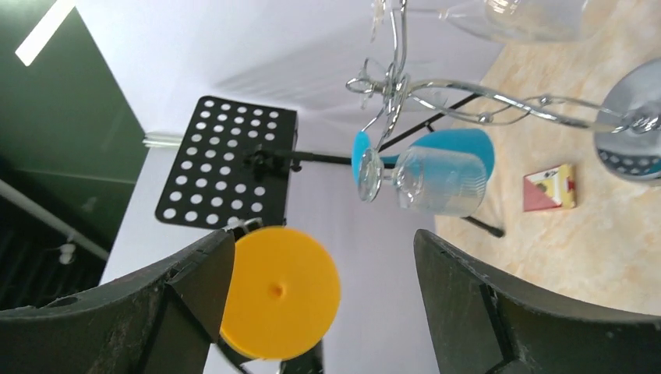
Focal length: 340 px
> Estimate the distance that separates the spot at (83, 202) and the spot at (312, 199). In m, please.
1.579 metres
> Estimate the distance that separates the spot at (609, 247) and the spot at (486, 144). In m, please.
0.212 metres
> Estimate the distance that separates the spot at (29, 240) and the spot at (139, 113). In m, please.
1.668 metres
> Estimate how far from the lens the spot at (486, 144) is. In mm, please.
430 millimetres
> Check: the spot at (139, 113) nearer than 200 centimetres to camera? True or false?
true
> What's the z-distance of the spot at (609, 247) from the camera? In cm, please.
43.4 centimetres
